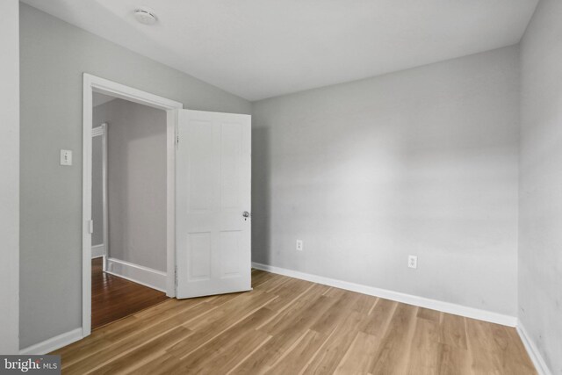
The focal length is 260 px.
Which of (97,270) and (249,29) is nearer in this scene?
(249,29)

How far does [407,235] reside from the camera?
9.02 ft

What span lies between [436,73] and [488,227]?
5.19ft

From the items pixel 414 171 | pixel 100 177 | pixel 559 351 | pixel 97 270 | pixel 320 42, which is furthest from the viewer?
pixel 100 177

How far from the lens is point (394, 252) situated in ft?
9.26

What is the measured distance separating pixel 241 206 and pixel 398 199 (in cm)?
178

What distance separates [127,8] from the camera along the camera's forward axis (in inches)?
73.5

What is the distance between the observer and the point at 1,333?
1308 millimetres

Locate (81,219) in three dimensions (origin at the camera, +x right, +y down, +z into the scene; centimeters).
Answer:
(-163, 26, 209)

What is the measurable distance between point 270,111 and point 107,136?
97.4 inches

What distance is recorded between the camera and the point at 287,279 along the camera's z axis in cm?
345

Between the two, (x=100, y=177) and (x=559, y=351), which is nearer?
(x=559, y=351)

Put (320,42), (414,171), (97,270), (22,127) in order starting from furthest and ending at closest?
(97,270) > (414,171) > (320,42) > (22,127)

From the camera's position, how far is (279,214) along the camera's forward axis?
368 cm

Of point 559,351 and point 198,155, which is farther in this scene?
point 198,155

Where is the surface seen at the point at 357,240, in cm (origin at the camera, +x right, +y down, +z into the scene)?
(92, 63, 305)

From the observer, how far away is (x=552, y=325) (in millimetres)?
1555

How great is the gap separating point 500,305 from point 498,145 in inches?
57.4

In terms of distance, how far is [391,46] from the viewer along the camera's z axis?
7.63 feet

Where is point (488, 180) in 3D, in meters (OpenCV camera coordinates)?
(1.92, -0.07, 2.37)

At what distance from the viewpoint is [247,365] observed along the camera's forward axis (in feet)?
5.81

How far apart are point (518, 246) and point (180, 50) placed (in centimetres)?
355

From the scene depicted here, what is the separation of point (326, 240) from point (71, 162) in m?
2.72
